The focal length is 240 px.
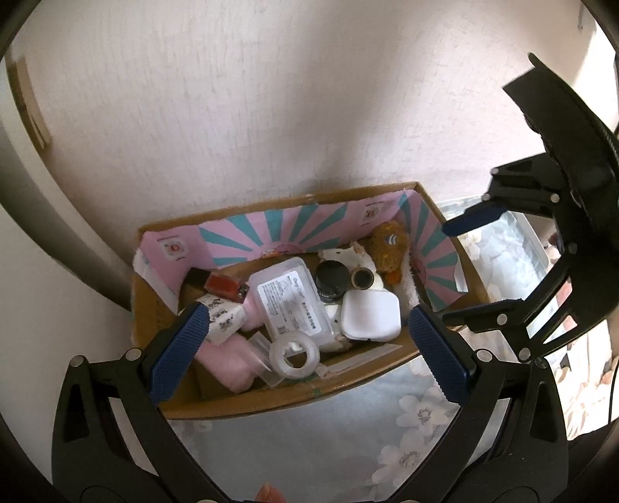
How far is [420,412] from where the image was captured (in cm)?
22.8

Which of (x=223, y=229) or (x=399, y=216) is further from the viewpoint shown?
(x=399, y=216)

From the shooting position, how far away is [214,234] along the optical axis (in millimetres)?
241

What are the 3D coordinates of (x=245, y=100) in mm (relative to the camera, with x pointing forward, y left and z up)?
(153, 47, 111)

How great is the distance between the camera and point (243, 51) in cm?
12.0

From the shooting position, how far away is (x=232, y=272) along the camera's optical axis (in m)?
0.291

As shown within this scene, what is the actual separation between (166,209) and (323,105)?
18.2 cm

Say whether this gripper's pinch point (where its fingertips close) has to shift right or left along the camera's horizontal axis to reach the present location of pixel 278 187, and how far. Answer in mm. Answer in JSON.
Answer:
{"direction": "left", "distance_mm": 30}

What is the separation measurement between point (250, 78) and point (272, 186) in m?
0.115

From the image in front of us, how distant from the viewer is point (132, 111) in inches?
4.86

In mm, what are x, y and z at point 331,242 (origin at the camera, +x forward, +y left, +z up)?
(310, -31, 4)

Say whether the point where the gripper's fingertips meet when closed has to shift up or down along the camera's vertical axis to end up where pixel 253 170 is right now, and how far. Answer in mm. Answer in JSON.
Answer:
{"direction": "up", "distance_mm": 105}

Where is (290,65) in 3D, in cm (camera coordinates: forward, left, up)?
(13.9, 1.3, 13.2)

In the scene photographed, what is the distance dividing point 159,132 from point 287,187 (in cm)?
13.9

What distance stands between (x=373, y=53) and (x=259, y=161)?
14.0 centimetres

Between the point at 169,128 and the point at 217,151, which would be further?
the point at 217,151

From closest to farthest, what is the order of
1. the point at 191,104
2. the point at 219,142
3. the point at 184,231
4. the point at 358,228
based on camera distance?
the point at 191,104 → the point at 219,142 → the point at 184,231 → the point at 358,228

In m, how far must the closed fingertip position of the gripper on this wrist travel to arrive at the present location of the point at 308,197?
0.141

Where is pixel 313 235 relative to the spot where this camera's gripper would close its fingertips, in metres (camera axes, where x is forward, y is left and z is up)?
(0.159, -0.007, 0.048)

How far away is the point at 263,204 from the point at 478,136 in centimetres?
30.1

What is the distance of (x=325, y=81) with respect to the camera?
156 millimetres

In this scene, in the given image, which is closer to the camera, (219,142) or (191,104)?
(191,104)

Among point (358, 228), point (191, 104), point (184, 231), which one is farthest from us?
point (358, 228)

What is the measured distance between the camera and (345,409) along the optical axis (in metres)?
0.233

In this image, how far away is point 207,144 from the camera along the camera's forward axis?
17.5 centimetres

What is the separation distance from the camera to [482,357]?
62 mm

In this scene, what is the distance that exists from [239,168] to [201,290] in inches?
5.86
